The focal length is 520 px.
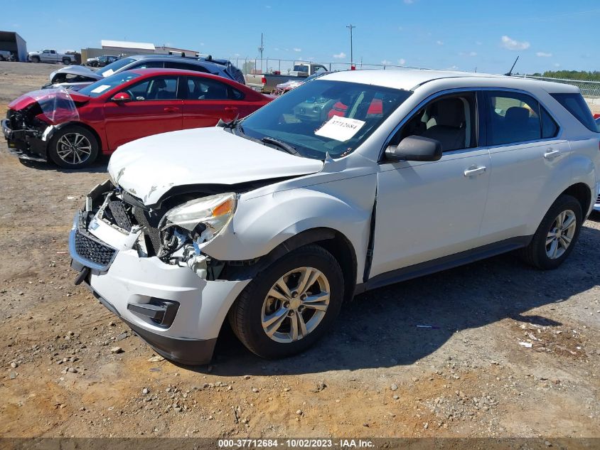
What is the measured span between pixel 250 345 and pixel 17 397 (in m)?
1.37

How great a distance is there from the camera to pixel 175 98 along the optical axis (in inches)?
361

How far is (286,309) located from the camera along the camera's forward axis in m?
3.37

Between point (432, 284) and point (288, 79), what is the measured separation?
71.4 ft

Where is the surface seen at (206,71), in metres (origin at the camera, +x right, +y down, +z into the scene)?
(-2.40, -3.95, 13.35)

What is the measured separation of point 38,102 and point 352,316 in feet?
21.6

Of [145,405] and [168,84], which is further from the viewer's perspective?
[168,84]

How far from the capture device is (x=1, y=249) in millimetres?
4959

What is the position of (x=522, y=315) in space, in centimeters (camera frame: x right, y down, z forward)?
(190, 77, 444)

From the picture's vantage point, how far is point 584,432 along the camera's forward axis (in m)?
3.09

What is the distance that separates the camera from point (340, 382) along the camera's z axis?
3.34 meters

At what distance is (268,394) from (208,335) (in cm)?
51

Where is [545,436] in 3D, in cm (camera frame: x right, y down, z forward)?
(143, 123, 302)

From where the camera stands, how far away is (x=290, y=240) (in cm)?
321

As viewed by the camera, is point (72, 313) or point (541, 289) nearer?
point (72, 313)

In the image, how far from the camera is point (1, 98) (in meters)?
17.7

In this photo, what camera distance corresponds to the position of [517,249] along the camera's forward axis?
5.11 m

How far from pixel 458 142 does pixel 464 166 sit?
250 mm

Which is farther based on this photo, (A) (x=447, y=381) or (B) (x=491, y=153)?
(B) (x=491, y=153)

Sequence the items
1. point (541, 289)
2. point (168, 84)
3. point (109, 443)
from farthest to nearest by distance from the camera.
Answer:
1. point (168, 84)
2. point (541, 289)
3. point (109, 443)

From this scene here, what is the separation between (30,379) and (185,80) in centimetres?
704

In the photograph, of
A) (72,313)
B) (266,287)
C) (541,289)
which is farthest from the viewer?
(541,289)

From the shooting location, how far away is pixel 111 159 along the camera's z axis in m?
3.92
